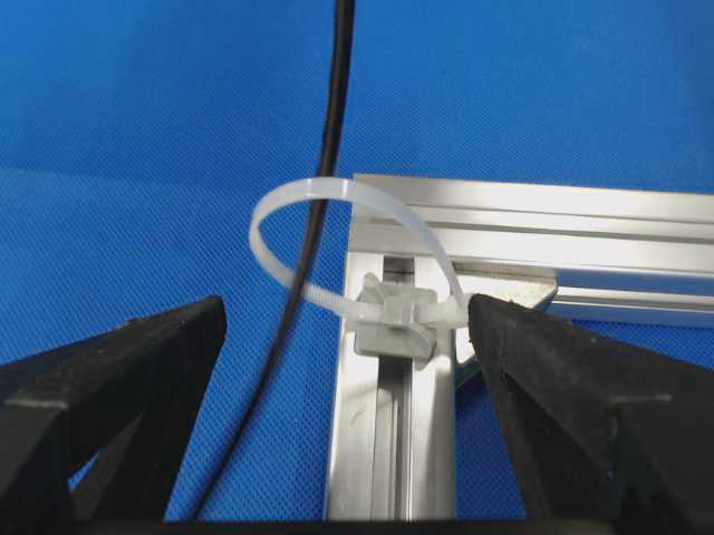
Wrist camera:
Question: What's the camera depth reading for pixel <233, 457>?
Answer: 7.5 inches

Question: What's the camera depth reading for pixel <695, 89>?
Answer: 10.1 inches

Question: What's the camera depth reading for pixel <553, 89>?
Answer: 10.1 inches

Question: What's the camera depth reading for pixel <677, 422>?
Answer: 3.1 inches

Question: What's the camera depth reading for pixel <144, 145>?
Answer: 9.6 inches

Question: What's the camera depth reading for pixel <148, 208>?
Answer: 9.1 inches

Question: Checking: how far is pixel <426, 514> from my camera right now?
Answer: 6.3 inches

